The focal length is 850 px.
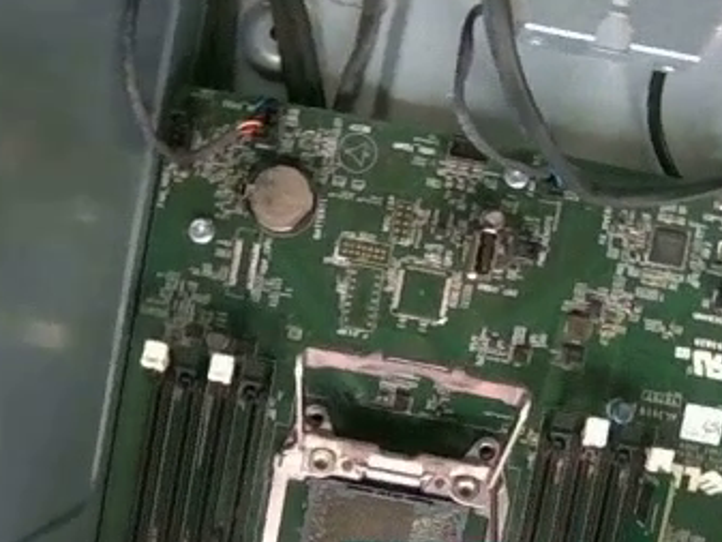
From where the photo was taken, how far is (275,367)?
0.903ft

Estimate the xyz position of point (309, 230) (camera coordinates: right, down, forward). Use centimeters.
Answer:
(-1.6, -1.3, 27.7)

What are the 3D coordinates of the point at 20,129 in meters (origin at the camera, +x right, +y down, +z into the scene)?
(-0.073, -0.030, 0.189)

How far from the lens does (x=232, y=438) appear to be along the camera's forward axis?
0.898 ft

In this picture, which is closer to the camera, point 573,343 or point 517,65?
point 517,65

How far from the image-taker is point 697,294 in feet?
0.878

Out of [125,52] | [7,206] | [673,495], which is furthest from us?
[673,495]

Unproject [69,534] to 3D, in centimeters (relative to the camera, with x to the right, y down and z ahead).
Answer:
(-8.9, 8.0, 25.7)

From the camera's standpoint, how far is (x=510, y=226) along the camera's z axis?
272 mm

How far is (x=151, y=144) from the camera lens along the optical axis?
0.273m

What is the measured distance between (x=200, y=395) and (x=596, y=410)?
0.420ft

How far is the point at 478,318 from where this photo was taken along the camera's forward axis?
0.892ft

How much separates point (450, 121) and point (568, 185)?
0.057 m

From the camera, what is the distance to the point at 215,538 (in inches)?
10.76

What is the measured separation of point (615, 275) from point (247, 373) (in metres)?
0.121

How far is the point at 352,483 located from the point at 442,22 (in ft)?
0.510

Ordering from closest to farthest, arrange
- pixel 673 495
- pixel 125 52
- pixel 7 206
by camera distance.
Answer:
pixel 7 206, pixel 125 52, pixel 673 495

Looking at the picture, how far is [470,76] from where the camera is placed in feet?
0.950

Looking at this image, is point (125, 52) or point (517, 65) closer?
point (517, 65)

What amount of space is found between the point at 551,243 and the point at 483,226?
0.95 inches

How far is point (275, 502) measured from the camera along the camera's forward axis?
27.2cm

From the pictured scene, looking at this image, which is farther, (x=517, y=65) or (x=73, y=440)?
(x=73, y=440)

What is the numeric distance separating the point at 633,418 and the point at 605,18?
129 mm
